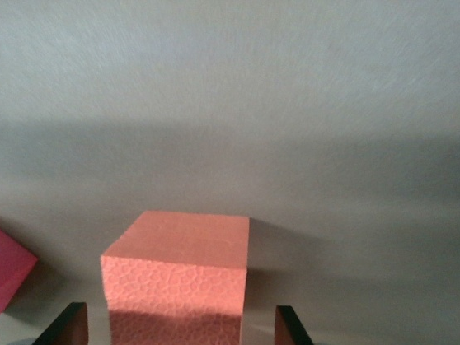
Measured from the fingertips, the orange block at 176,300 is four centimetres away.
